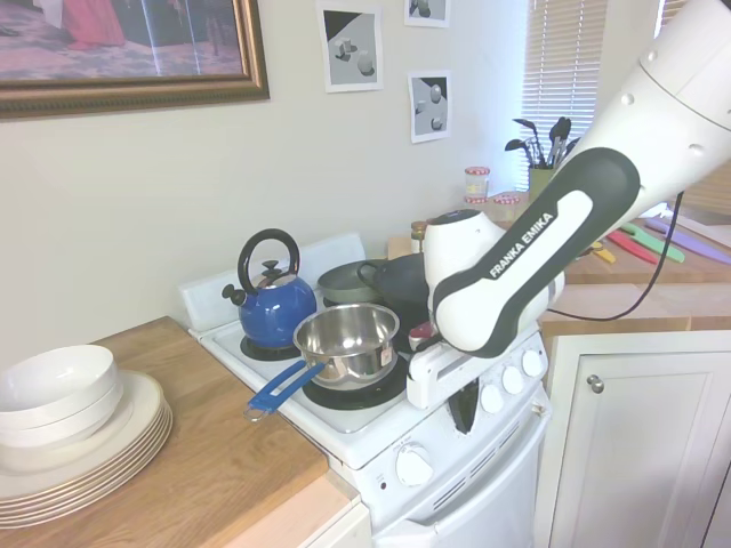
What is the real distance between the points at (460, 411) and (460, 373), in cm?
7.4
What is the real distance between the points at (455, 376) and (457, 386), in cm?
2.0
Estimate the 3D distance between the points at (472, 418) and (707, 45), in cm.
54.8
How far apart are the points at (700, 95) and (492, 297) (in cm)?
22.4
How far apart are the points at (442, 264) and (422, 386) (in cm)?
16.6
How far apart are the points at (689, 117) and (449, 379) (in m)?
0.413
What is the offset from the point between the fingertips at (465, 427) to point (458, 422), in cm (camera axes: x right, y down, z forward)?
-1.3, -1.0, -1.0
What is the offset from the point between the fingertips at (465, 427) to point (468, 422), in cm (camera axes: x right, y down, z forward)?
0.2, -1.3, -1.6
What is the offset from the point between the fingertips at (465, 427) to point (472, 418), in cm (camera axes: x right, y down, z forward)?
0.8, -1.9, -1.3
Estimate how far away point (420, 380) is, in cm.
59.1
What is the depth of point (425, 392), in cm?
59.9
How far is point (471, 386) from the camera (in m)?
0.672
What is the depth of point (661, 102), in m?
0.341
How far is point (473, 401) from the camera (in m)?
0.685
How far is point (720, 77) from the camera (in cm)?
31.0
